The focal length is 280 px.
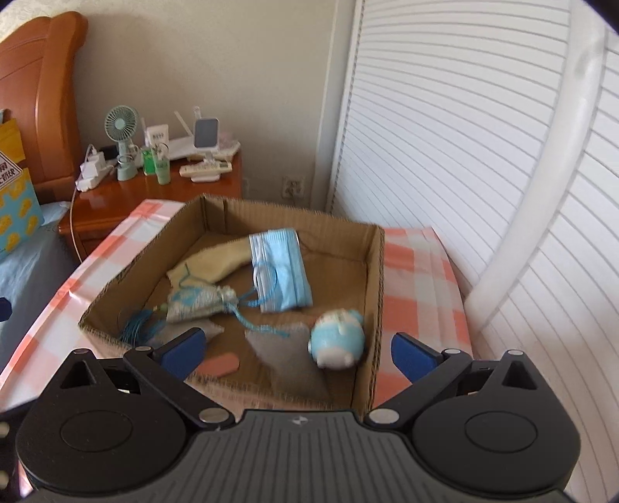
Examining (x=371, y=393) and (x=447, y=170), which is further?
(x=447, y=170)

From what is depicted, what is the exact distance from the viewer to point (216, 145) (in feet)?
2.181

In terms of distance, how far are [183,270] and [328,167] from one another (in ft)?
2.665

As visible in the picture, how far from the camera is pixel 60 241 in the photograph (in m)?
0.548

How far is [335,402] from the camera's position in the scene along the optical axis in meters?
0.235

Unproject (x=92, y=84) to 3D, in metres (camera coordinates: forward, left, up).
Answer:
(0.610, 0.671, 0.589)

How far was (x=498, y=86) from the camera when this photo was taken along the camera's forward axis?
10.74 inches

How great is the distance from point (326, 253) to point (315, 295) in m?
0.078

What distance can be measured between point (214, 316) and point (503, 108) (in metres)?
0.460

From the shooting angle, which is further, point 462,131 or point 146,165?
point 146,165

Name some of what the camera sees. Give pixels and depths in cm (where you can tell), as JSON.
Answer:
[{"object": "round blue-and-white plush toy", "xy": [337, 341], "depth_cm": 23.0}, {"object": "cardboard box", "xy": [373, 279]}, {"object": "yellowish cloth", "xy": [217, 263], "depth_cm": 33.6}, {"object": "blue face mask", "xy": [281, 267], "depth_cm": 30.1}, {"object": "tasselled sachet", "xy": [197, 302], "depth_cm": 27.3}]

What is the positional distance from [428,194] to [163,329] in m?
0.491

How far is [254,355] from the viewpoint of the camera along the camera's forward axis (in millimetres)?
264

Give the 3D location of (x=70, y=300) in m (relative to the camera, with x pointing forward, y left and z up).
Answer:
(0.302, 0.314, -0.047)

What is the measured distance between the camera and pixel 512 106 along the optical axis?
0.261 m

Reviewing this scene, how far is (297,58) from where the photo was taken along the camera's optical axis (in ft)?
2.433

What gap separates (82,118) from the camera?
67.4 centimetres
